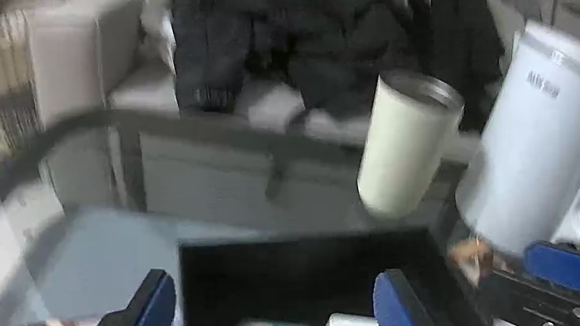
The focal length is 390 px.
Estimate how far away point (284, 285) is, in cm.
25.8
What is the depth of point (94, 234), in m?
0.32
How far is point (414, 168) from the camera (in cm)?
34.0
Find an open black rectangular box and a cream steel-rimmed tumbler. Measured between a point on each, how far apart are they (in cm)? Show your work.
Open black rectangular box: pixel (316, 260), depth ≈ 25.2 cm
Cream steel-rimmed tumbler: pixel (410, 141), depth ≈ 32.2 cm
Difference across the image ≈ 12.5 cm
Depth difference = 32.2 - 25.2 = 7.0 cm
Total distance = √(difference across the image² + depth difference²) = √(12.5² + 7.0²) = 14.3 cm
